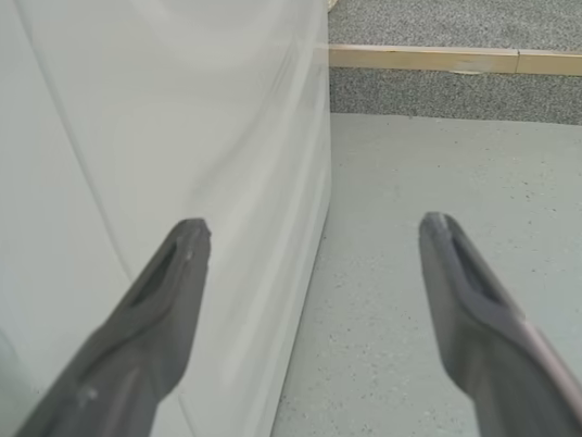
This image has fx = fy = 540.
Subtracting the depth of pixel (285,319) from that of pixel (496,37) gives 0.275 m.
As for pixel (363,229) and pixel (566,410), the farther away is pixel (363,229).
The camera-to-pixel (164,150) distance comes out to 0.226 m.
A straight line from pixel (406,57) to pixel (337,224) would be 0.297 m long.
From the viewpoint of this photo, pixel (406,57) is 0.805 m away.
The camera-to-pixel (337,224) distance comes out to 0.716 m.
